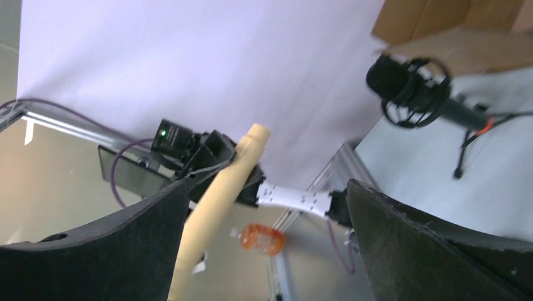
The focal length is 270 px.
<question>Along the approach direction, how far must the gripper still advance to reach the mounted microphone at <409, 84> (millimetres)? Answer in a sentence.</question>
<answer>The axial distance from the jaws to the mounted microphone at <409, 84> is 188 mm.</answer>
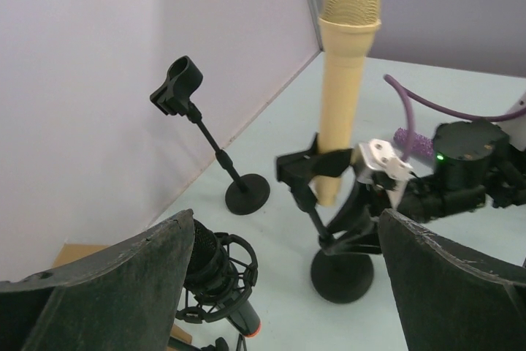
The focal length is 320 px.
<question>Along the approach direction, how far must the gripper still advance to reach the black microphone at <215, 267> (millimetres)? Answer in a sentence.</question>
<answer>The axial distance from the jaws to the black microphone at <215, 267> is 42 mm.</answer>
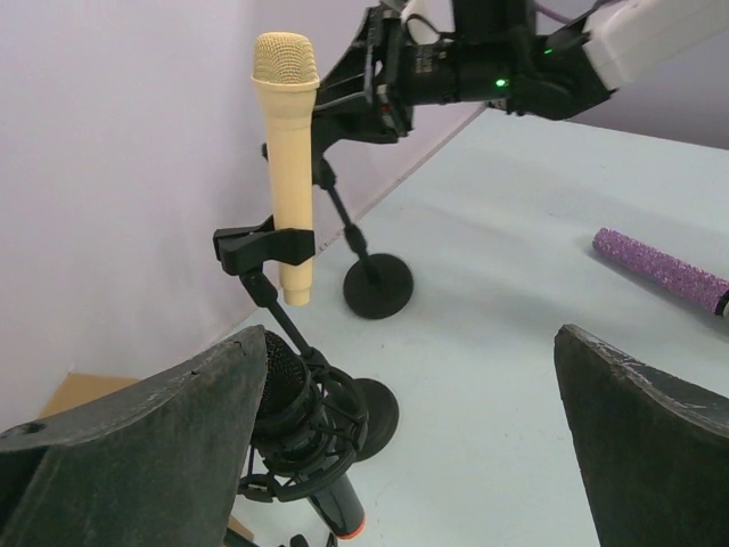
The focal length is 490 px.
<question>Along the approach direction, how far must the gripper still advance to reach the clip at <263, 244> (millimetres)? Answer in a sentence.</question>
<answer>The axial distance from the jaws to the clip at <263, 244> is 204 mm.</answer>
